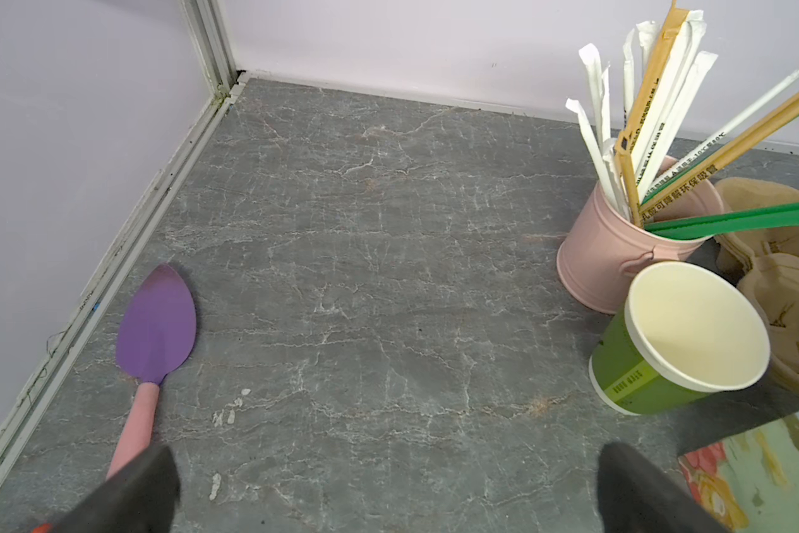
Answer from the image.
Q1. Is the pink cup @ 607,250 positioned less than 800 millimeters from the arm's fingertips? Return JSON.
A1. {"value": true}

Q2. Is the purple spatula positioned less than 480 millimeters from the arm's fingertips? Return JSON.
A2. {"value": true}

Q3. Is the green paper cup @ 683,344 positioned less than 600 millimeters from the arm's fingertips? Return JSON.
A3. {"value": true}

